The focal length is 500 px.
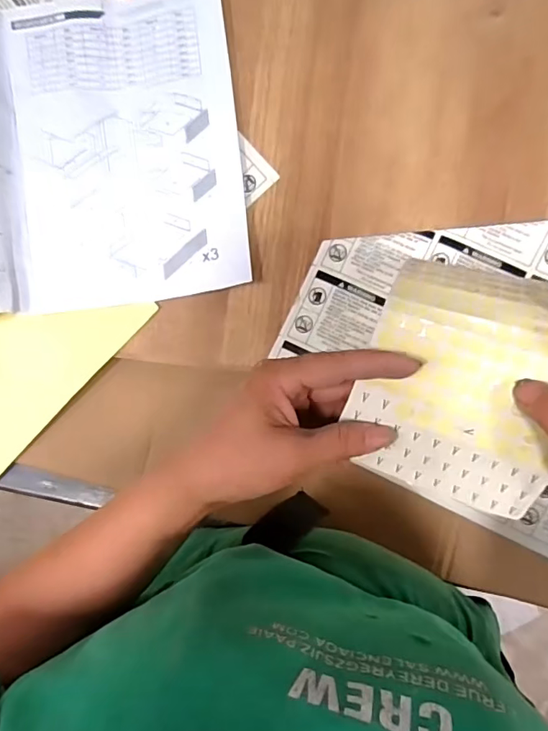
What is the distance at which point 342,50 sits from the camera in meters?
0.482

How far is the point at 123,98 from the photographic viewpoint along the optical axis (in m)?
0.490

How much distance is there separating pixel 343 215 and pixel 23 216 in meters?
0.296

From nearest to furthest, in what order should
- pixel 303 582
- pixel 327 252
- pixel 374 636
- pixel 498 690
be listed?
1. pixel 498 690
2. pixel 374 636
3. pixel 303 582
4. pixel 327 252

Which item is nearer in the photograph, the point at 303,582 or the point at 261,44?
the point at 303,582

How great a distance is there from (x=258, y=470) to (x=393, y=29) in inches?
16.43

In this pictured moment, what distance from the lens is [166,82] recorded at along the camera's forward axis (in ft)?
1.603

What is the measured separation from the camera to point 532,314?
299mm

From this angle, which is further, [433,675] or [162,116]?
[162,116]

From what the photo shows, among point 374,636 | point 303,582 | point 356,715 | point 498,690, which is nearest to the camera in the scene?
point 356,715

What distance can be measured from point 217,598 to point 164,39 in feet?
1.614

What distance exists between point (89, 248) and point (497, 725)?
465 millimetres

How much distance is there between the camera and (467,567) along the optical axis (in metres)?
0.441

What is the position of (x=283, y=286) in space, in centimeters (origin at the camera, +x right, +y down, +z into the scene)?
(0.8, -6.9, 47.0)

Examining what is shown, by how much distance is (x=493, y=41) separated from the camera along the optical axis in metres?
0.470

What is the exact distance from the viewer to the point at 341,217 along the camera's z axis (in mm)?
473

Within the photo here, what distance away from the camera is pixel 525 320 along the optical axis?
0.296m

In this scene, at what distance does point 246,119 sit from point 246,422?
0.335 m

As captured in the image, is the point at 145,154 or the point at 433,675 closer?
the point at 433,675

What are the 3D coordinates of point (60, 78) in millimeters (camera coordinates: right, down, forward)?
(-197, -258, 485)

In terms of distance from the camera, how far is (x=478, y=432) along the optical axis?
0.287 m

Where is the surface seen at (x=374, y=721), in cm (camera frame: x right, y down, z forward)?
(4.0, 14.4, 18.6)

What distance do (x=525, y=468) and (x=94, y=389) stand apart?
37.4 cm
